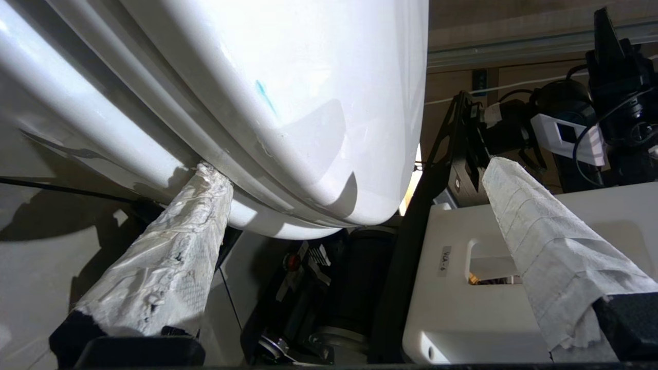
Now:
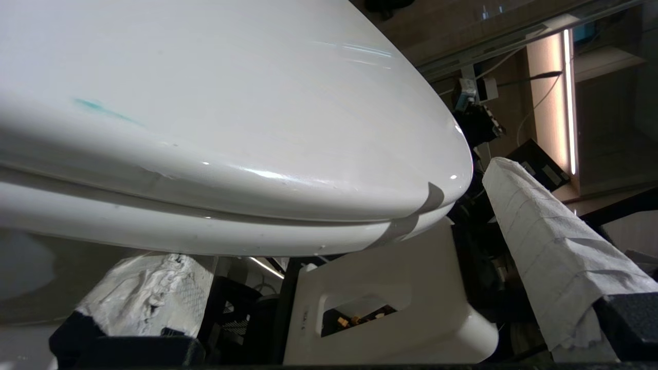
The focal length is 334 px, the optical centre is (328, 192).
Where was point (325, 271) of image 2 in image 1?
[472, 211]
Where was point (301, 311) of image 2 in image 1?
[437, 247]
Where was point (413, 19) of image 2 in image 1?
out of view
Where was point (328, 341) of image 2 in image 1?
[484, 289]
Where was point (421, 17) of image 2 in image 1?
out of view
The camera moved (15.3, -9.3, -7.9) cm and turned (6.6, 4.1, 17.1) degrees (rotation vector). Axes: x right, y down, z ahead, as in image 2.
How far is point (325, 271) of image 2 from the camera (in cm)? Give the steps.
Match in image 1: (472, 211)
Lens distortion: small
Corrected for the turn = (472, 211) rotated by (-6.6, -4.1, -17.1) degrees = (450, 209)
Disparity in x = 450 - 325 = 125 px
Pixels from centre = 450 - 328 = 122 px
Depth = (focal length * move right - pixels from centre * move ahead) / disparity = (334 * 15.3 - 122 * (-7.9)) / 125 = (5110.2 - (-963.8)) / 125 = 6074 / 125 = 48.6 cm
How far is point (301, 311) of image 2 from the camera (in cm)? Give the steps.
Match in image 1: (437, 247)
Lens distortion: small
Corrected for the turn = (437, 247) rotated by (-6.6, -4.1, -17.1) degrees = (430, 254)
Disparity in x = 430 - 301 = 129 px
Pixels from centre = 430 - 328 = 102 px
Depth = (focal length * move right - pixels from centre * move ahead) / disparity = (334 * 15.3 - 102 * (-7.9)) / 129 = (5110.2 - (-805.8)) / 129 = 5916 / 129 = 45.9 cm
